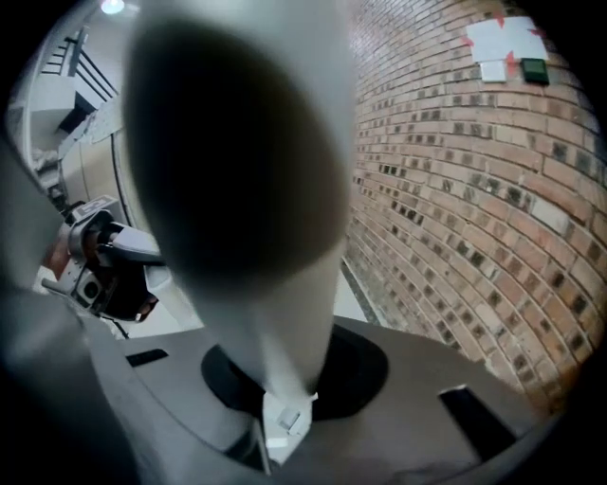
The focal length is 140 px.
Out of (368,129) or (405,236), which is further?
(368,129)

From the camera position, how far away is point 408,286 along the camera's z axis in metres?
0.59

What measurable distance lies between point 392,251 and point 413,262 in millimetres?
149

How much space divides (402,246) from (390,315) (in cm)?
40.7

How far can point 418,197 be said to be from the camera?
0.53 metres

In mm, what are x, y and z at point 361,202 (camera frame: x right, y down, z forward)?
(468, -290, 993)

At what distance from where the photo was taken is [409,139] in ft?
1.68

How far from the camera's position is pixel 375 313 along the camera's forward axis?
811mm

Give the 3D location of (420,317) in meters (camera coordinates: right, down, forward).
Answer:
(0.561, 0.353, 0.495)

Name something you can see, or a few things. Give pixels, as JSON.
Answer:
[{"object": "white handle", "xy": [256, 189]}]

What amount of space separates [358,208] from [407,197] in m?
0.47

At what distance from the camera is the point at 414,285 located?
0.55 metres

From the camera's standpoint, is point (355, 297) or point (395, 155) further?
point (355, 297)

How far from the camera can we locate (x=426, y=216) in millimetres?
498

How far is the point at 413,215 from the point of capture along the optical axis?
1.867 feet

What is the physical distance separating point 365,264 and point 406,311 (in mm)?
429

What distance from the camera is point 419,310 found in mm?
507

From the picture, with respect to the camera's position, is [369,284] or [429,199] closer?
[429,199]
